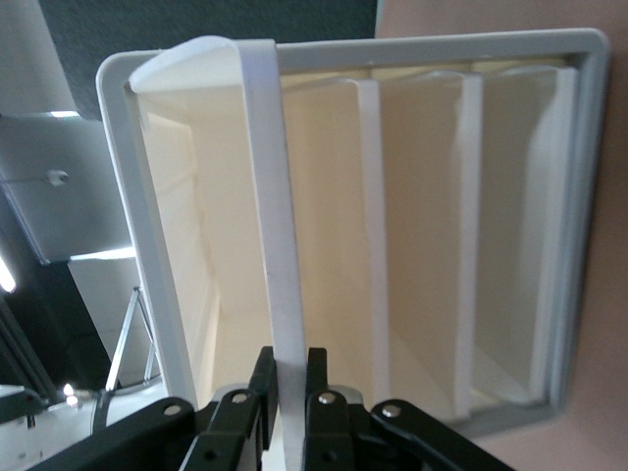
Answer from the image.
Question: How far is the spot at pixel (462,48) from me, looking through this camera? Use m.
Answer: 0.210 m

Question: Camera-to-spot at pixel (247,378) range? Use m.
Answer: 0.342 m

Question: Determine whether the spot at pixel (361,138) is located at a distance greater than 0.1 m from the camera. Write 1 for yes and 0 for no.
Answer: 1

Question: Looking at this photo, would you say the spot at pixel (285,57) is nearer to the camera than the spot at pixel (297,178)? Write 1 for yes and 0 for no.
Answer: 1

Question: depth of the spot at pixel (410,334)
Use m.
Answer: 0.359 m

Question: From where this photo was taken, how far away is the spot at pixel (597,189)? Use m.
Answer: 0.254 m

Question: How much is the distance from the spot at pixel (462,48) to the spot at pixel (285,57)? Use m.
Answer: 0.100 m

